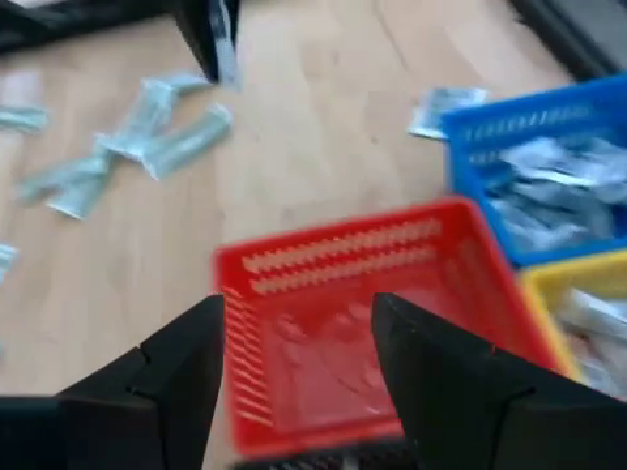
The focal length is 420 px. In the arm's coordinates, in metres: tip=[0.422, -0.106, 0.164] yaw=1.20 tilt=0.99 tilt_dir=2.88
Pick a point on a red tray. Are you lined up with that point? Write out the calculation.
Red tray: pixel (359, 328)
Going straight down, the gripper lands at: (323, 432)
Offset right in the picture ~ 0.027 m
Offset up in the picture ~ 0.059 m
Picture right, in the arm's axes = (cos(yaw), sin(yaw)) = (cos(1.20), sin(1.20)) = (0.362, 0.932)
Picture up, in the arm's axes = (-sin(yaw), cos(yaw)) = (-0.932, 0.362)
Move = offset right * picture right + offset up * picture up = 0.027 * (0.362, 0.932) + 0.059 * (-0.932, 0.362) = (-0.045, 0.047) m
Goal = tip + move = (0.422, -0.106) + (-0.045, 0.047) = (0.377, -0.059) m
Distance to move = sqrt((-0.045)**2 + 0.047**2) = 0.065 m
Lined up (within 0.02 m)? 0.065 >= 0.02, so no
